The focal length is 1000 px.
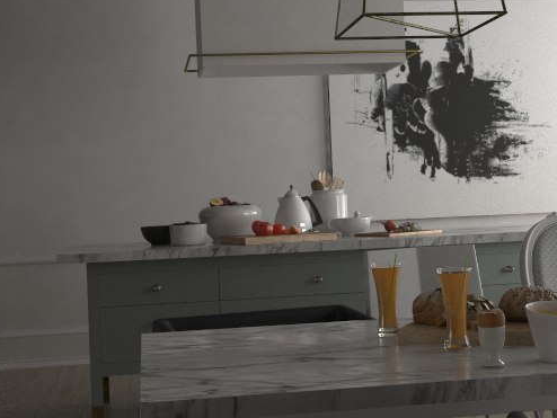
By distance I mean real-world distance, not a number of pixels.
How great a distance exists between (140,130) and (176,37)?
58 cm

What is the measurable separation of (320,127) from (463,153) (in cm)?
89

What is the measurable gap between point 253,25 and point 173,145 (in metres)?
1.67

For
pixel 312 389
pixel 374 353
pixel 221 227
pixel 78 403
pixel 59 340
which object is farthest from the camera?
pixel 59 340

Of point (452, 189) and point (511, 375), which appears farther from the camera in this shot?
point (452, 189)

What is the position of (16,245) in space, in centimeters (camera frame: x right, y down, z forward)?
(-149, 20, 574)

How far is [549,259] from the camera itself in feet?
10.2

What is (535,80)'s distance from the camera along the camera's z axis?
20.0ft

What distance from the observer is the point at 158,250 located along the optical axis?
390 centimetres

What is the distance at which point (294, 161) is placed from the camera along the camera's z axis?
5945 millimetres

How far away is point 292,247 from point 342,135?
6.83 feet

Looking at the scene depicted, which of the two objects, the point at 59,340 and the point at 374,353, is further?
the point at 59,340

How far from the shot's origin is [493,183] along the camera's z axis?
6.07 m

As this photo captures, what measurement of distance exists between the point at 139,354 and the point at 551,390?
8.14ft

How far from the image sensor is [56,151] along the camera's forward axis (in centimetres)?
576

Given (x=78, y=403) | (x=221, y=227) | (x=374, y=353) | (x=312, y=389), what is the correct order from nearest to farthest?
(x=312, y=389)
(x=374, y=353)
(x=221, y=227)
(x=78, y=403)

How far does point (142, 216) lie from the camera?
5.83 meters

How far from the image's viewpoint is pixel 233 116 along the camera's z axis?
5.89 metres

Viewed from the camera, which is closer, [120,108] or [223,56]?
[223,56]

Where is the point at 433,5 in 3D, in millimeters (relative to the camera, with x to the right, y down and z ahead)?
(940, -1238, 6009)

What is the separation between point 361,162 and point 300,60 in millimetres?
1705

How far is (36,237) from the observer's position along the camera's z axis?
5.75 metres

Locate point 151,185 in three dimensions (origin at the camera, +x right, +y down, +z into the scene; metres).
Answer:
(-0.74, -0.14, 5.83)
